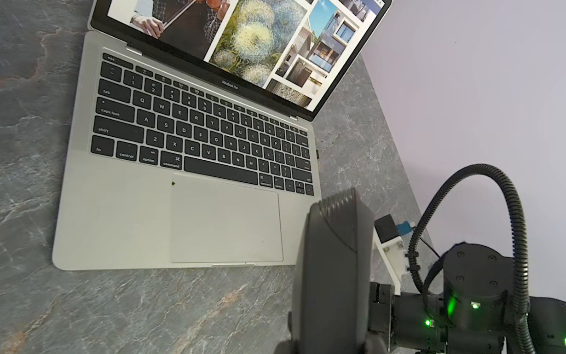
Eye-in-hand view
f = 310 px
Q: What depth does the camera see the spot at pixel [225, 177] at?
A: 374 mm
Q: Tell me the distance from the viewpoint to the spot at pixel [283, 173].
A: 436 mm
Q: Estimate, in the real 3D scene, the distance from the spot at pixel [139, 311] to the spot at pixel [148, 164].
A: 128 mm
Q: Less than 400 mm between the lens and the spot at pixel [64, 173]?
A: yes
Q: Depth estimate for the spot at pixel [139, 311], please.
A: 285 mm
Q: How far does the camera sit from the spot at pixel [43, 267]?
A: 256 mm
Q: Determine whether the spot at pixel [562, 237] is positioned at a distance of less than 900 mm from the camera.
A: yes
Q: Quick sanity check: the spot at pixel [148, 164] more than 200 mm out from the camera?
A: yes
